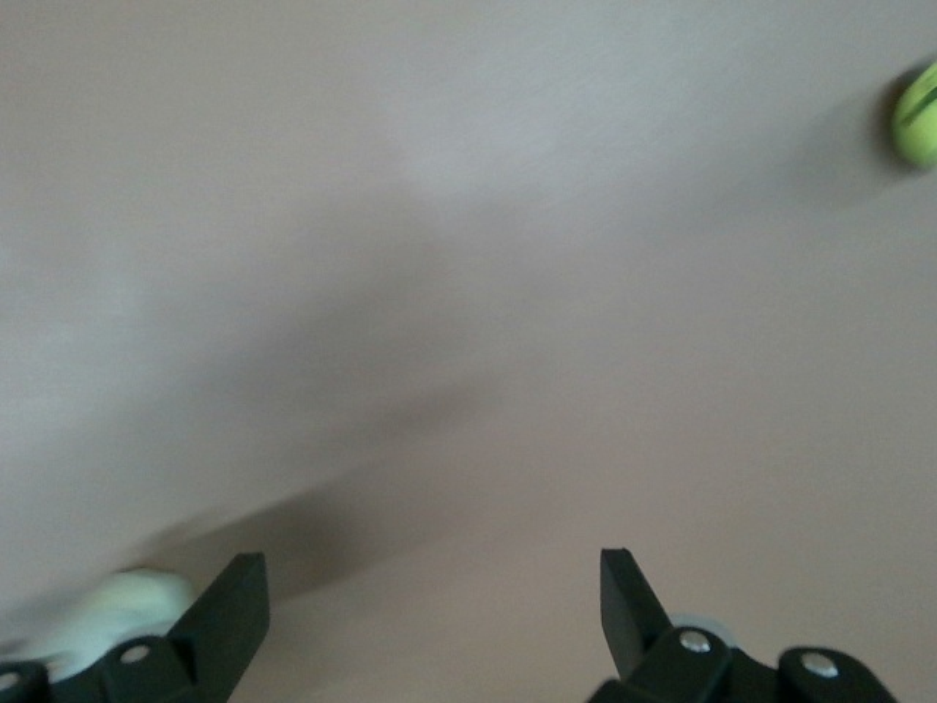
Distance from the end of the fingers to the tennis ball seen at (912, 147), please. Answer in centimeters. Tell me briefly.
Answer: The distance separating the tennis ball seen at (912, 147) from the fingertips is 38.6 centimetres.
